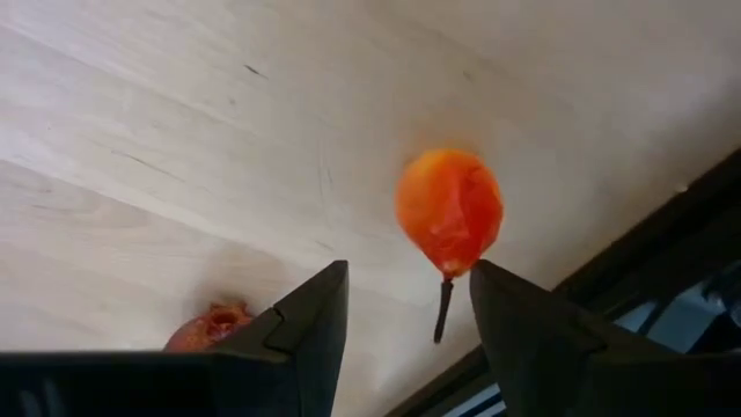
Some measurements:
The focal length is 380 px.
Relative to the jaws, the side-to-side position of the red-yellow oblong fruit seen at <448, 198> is 0.8 cm right.
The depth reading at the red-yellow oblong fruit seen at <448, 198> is 9.4 cm.
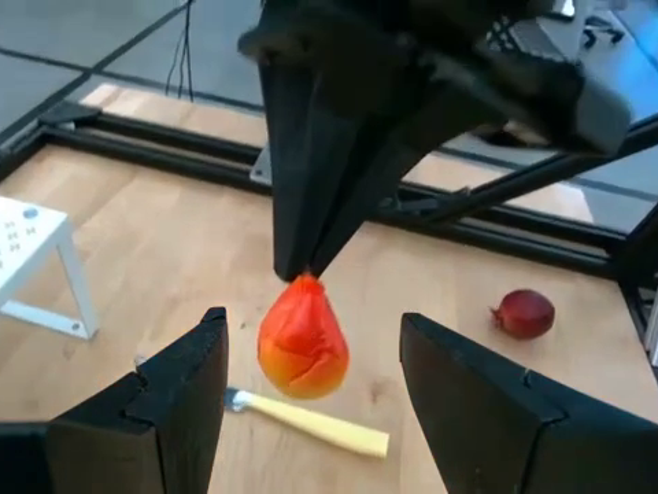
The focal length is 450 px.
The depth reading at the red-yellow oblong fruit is 12.6 cm.
